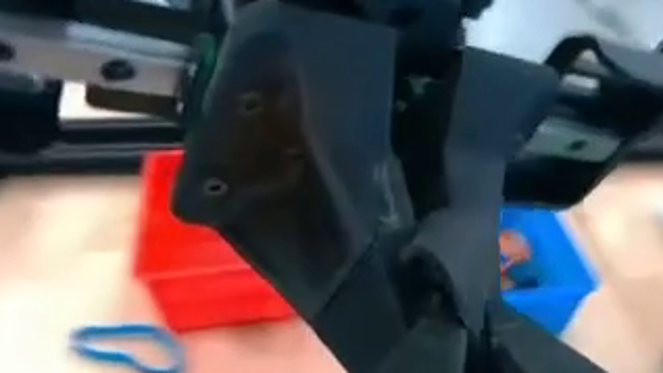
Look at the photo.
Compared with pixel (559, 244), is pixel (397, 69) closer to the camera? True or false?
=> True
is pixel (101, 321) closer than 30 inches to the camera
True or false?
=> True
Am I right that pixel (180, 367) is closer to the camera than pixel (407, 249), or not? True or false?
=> False
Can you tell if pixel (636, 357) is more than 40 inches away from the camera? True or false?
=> False
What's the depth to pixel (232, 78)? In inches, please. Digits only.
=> 5.1
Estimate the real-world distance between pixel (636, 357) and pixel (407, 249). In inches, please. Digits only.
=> 14.1
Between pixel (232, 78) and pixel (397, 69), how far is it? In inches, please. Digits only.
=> 1.6
